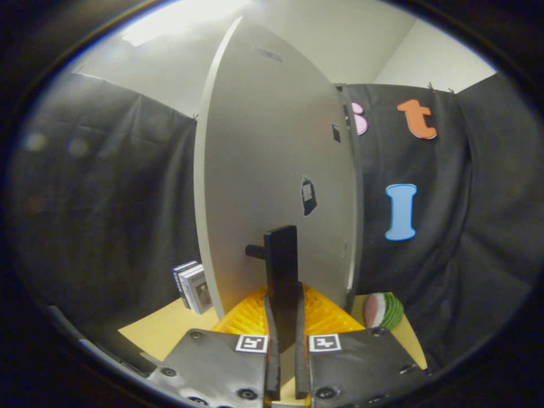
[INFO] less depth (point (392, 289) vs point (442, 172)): Point (442, 172).
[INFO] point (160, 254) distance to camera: 83.9 cm.
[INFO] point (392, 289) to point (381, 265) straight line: 21.6 cm.
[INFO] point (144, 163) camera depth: 77.5 cm.
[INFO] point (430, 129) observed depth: 59.9 cm.
